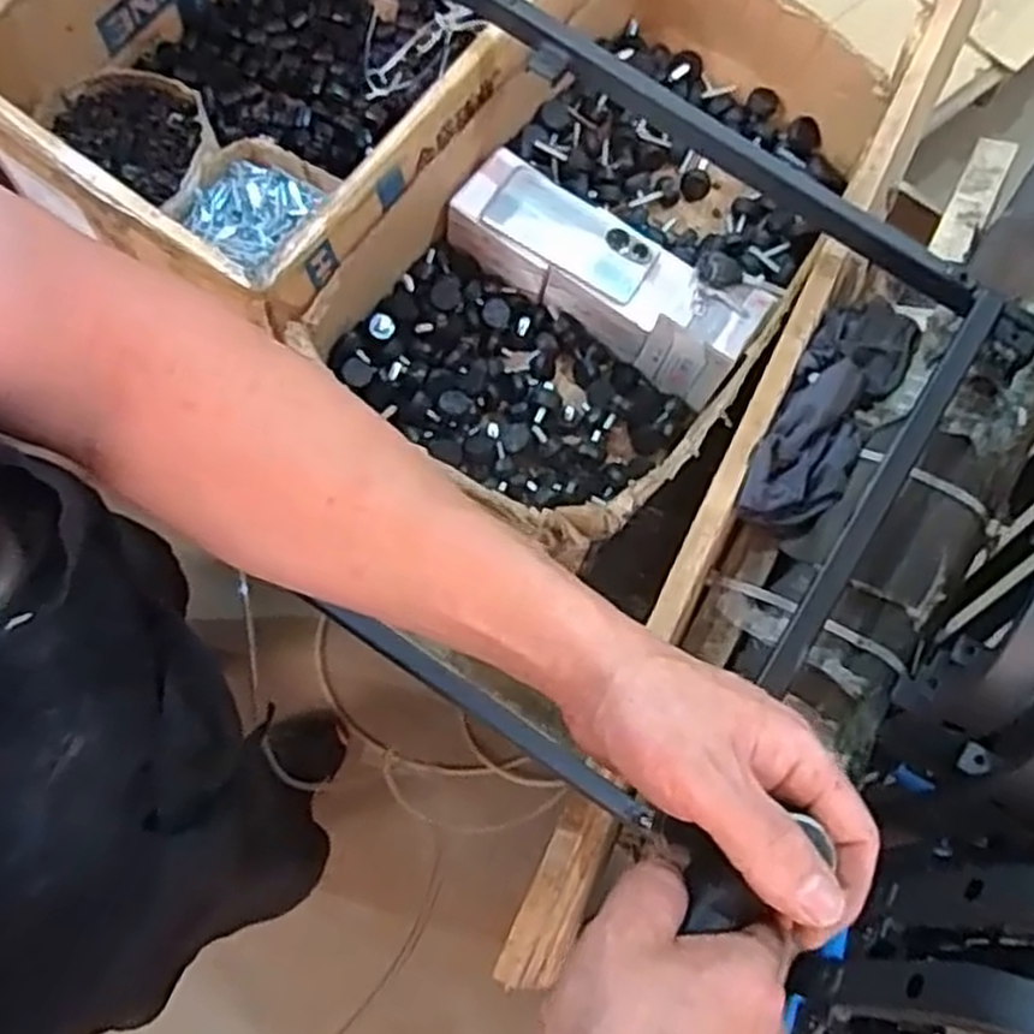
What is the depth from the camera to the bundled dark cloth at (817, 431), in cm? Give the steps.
Edges: (887, 301), (772, 532)
True span parallel to the image plane ≈ 20.6 cm
Span in pixels = √((887 - 772)² + (532 - 301)²) = 258 px
Focal length ≈ 910 px
Distance = focal length · true span / span in pixels = 910 · 20.6 / 258 = 72.7 cm
